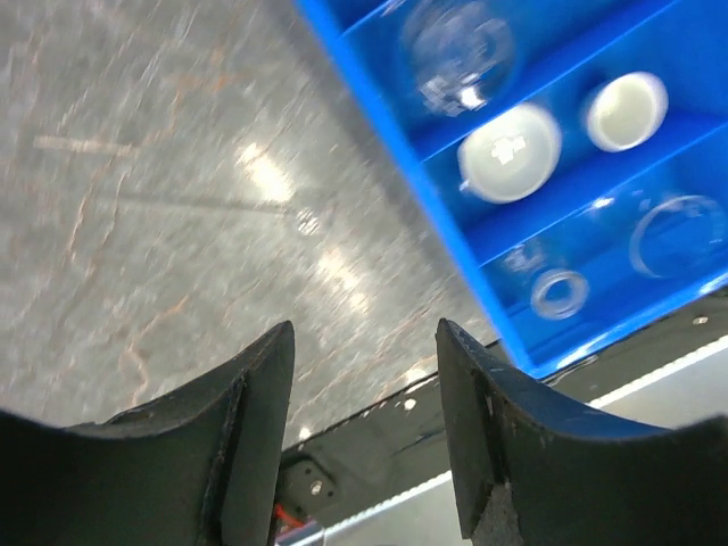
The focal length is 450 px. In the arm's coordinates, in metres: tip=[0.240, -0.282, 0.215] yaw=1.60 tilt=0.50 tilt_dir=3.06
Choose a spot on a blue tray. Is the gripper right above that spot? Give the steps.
Blue tray: at (575, 44)
Where the gripper would land: (352, 197)
Offset right in the picture ~ 0.142 m
Offset up in the picture ~ 0.103 m
Picture right, in the arm's axes = (cos(yaw), sin(yaw)) = (cos(1.60), sin(1.60)) = (-0.029, 1.000)
Picture up, in the arm's axes = (-sin(yaw), cos(yaw)) = (-1.000, -0.029)
Move = offset right * picture right + offset up * picture up = 0.142 * (-0.029, 1.000) + 0.103 * (-1.000, -0.029) = (-0.107, 0.139) m
Target = tip + move = (0.240, -0.282) + (-0.107, 0.139) = (0.133, -0.143) m
Length of the move = sqrt((-0.107)**2 + 0.139**2) = 0.175 m
Lined up (within 0.02 m)? 0.175 >= 0.02, so no
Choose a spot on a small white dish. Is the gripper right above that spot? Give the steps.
Small white dish: at (626, 108)
Where the gripper would land: (352, 197)
Offset right in the picture ~ 0.175 m
Offset up in the picture ~ 0.065 m
Picture right, in the arm's axes = (cos(yaw), sin(yaw)) = (cos(1.60), sin(1.60)) = (-0.029, 1.000)
Picture up, in the arm's axes = (-sin(yaw), cos(yaw)) = (-1.000, -0.029)
Move = offset right * picture right + offset up * picture up = 0.175 * (-0.029, 1.000) + 0.065 * (-1.000, -0.029) = (-0.070, 0.173) m
Target = tip + move = (0.240, -0.282) + (-0.070, 0.173) = (0.170, -0.109) m
Length of the move = sqrt((-0.070)**2 + 0.173**2) = 0.187 m
Lined up (within 0.02 m)? 0.187 >= 0.02, so no
